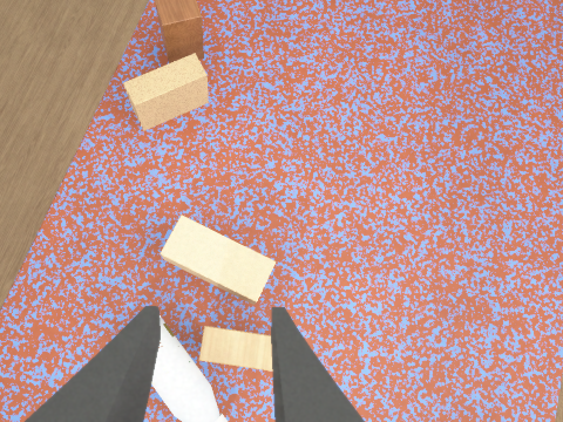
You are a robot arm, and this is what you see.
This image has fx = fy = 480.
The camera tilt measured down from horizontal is 74 deg.
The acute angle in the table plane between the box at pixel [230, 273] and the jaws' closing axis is 26 deg.
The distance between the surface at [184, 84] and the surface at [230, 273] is 20.4 centimeters.
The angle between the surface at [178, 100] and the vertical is 0 deg.
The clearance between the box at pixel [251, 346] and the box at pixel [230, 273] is 3.1 centimeters.
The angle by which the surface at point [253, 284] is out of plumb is 90 deg.
